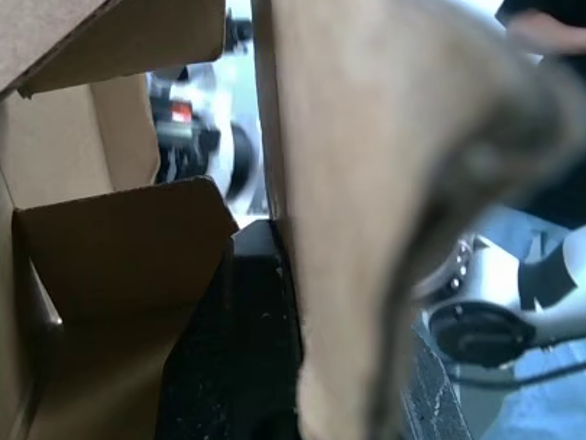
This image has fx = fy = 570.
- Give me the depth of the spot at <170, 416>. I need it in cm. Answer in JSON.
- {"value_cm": 6.0}
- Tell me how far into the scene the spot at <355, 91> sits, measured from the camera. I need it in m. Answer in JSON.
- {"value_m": 0.060}
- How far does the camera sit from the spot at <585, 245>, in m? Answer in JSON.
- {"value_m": 0.361}
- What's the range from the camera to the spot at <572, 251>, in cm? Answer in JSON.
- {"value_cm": 36.4}
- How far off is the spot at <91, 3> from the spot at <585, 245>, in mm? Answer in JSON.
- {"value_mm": 367}
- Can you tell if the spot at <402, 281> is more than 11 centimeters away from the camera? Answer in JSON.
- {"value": false}
